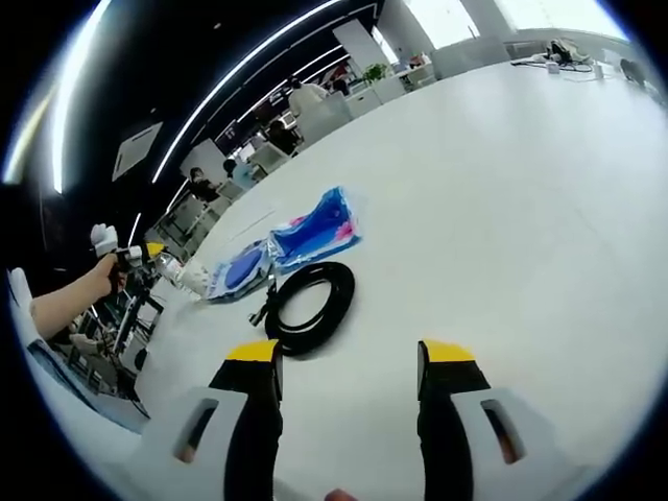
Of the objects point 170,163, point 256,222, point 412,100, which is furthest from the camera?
point 170,163

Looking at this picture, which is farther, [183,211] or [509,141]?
[183,211]

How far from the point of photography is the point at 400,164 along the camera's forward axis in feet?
1.06

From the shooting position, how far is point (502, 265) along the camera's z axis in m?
0.13

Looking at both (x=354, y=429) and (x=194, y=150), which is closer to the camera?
(x=354, y=429)

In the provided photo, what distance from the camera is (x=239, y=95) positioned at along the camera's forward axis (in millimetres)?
4172

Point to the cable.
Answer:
(310, 295)

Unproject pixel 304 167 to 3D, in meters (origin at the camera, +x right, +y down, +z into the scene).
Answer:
(-0.135, -0.255, 0.691)

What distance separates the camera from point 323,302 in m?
0.21

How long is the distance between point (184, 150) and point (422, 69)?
5.59m

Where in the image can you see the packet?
[297, 242]

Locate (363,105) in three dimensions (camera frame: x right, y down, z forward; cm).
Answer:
(26.1, -192.5, 262.6)

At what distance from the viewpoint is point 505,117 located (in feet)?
0.82

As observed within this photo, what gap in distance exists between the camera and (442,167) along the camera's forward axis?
254 mm

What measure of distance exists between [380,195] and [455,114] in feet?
0.92

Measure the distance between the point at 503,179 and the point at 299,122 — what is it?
167.3cm

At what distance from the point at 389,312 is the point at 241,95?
242.30 inches

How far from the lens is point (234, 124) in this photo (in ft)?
9.64

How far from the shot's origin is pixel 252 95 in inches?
168.20
